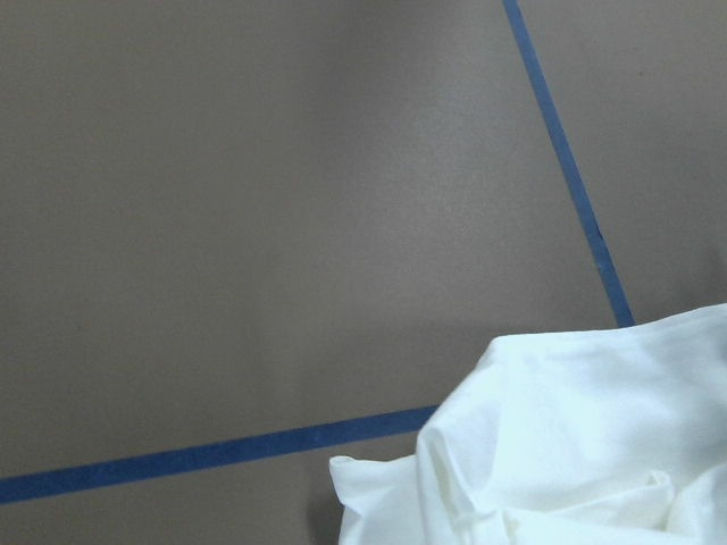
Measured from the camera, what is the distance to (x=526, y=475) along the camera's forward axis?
0.765ft

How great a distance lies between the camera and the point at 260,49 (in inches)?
12.02

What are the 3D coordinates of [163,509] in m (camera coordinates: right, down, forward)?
(-0.082, 0.095, 0.214)

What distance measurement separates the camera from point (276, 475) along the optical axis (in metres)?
0.23

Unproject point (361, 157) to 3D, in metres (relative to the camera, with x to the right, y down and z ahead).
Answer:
(-0.001, -0.065, 0.289)

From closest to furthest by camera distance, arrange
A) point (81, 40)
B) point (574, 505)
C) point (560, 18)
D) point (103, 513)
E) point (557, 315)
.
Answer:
point (103, 513) → point (574, 505) → point (557, 315) → point (81, 40) → point (560, 18)

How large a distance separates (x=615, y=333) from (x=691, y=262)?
71 mm

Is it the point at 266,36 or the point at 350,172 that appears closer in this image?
the point at 350,172

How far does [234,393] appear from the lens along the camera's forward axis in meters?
0.23

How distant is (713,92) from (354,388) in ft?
1.00

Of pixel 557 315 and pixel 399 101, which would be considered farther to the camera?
pixel 399 101

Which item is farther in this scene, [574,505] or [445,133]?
[445,133]

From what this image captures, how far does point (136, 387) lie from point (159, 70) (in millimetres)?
173

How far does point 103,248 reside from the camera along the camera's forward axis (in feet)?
0.83

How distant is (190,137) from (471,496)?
0.730 ft

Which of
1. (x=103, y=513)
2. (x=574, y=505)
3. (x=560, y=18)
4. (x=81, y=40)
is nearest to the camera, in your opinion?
(x=103, y=513)

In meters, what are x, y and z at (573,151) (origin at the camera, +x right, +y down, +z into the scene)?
(0.122, -0.073, 0.309)

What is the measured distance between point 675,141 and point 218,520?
12.87 inches

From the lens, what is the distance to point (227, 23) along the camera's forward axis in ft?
1.01

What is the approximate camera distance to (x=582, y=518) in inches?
9.12

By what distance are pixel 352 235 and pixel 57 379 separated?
0.15m

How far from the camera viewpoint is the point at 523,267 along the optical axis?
27.8 centimetres

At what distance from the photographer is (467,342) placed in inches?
10.20
